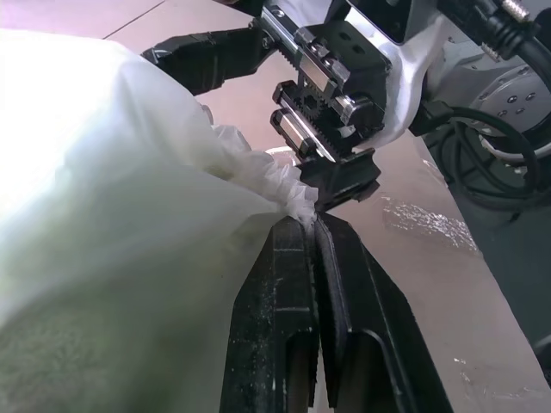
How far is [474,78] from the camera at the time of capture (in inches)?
7.38

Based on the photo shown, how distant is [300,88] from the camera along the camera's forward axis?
0.510 ft

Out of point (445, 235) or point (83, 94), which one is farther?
point (445, 235)

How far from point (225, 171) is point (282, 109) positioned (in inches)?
3.01

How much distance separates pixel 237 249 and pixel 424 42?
10.1cm

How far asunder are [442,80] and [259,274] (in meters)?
0.17

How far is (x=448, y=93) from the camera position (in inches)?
7.56

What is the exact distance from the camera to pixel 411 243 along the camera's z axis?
255 millimetres

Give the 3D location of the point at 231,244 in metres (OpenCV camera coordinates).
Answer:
(-0.012, 0.010, 0.096)

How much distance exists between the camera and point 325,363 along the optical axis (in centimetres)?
6.5

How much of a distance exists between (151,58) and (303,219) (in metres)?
0.10

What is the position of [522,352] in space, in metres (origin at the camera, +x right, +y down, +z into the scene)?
(0.162, 0.095, 0.219)

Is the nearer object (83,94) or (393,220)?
(83,94)

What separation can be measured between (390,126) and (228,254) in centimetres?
9.2

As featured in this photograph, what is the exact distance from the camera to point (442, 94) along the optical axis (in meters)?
0.19

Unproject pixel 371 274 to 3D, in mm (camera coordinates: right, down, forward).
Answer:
(19, 13, 67)

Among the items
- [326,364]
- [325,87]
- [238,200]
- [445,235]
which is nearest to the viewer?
[326,364]

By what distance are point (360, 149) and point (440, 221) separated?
0.18m

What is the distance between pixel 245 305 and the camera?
6.3 centimetres

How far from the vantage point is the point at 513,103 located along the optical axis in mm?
204

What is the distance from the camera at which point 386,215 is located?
26.7 centimetres

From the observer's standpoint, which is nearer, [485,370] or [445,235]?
[485,370]

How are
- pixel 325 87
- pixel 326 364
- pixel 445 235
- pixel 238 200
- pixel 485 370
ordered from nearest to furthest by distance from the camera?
pixel 326 364, pixel 238 200, pixel 325 87, pixel 485 370, pixel 445 235
